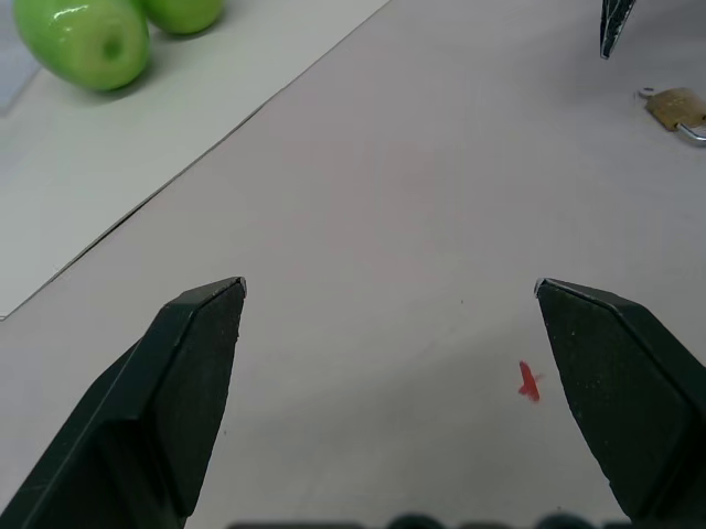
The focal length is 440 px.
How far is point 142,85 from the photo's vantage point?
29.8 centimetres

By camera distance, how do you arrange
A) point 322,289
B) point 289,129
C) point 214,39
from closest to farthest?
point 322,289
point 289,129
point 214,39

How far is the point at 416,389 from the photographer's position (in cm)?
15.3

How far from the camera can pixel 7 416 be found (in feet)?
0.57

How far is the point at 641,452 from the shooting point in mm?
68

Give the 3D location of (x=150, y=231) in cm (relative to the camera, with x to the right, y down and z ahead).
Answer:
(-10.5, -1.8, 22.2)

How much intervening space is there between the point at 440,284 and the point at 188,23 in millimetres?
283

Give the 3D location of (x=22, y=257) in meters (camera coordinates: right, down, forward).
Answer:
(-0.171, -0.005, 0.220)

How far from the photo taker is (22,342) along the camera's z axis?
19.2 centimetres

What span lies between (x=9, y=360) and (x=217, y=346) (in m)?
0.17

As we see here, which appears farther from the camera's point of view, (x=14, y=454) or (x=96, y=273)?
(x=96, y=273)

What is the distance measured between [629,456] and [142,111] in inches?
12.14

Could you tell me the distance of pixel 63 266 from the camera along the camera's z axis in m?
0.21

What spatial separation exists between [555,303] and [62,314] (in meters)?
0.21

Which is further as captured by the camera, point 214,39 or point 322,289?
point 214,39

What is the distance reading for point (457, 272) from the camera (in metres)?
0.18

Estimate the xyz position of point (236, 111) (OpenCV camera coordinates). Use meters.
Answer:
(-0.073, -0.097, 0.270)

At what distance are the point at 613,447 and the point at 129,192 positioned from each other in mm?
248

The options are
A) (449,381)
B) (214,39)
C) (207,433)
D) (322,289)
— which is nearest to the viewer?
(207,433)

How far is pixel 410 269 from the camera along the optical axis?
0.19 metres

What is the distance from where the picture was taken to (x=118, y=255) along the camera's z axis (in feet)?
0.71

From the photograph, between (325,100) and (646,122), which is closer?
(646,122)

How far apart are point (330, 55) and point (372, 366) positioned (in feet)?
0.74
